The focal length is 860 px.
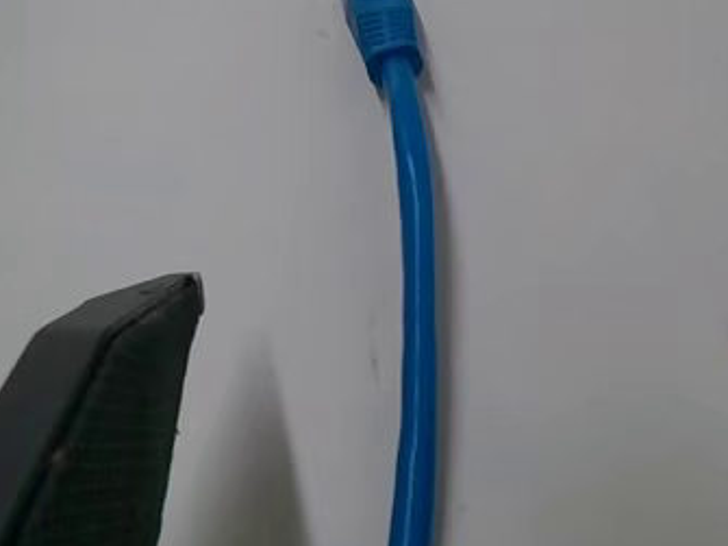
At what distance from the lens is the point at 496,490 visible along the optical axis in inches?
4.39

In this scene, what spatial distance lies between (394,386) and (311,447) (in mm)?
14

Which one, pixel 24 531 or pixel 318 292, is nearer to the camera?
pixel 24 531

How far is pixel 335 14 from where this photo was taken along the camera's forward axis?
0.524ft

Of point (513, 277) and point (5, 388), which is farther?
point (513, 277)

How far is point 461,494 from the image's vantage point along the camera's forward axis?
0.112 meters

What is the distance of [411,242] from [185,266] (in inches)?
1.42

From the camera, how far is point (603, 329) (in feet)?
0.397

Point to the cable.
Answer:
(411,351)

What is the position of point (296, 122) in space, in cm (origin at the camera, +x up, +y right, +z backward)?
(2.6, -1.2, -14.8)

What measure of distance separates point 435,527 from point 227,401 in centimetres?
3.3

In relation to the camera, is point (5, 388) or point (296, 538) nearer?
point (5, 388)

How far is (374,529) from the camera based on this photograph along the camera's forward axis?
0.110 meters

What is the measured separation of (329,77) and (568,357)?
0.067 m

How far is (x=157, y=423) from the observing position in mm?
87

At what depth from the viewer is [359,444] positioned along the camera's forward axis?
0.116 meters

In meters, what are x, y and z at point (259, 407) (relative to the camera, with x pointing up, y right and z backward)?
(-0.018, -0.014, -0.120)

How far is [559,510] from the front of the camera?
109mm
